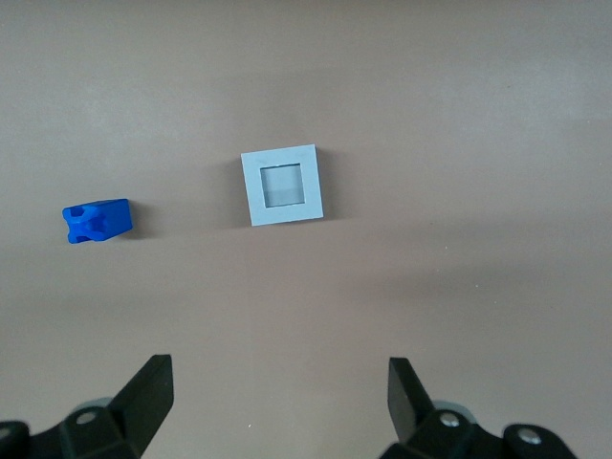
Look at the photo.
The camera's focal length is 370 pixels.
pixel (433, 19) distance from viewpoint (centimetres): 49.4
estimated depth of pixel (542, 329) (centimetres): 58.2
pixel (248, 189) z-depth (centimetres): 45.7
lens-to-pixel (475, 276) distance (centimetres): 56.4
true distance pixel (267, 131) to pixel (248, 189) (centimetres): 10.9
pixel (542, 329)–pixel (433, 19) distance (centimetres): 49.6
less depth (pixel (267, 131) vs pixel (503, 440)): pixel (503, 440)
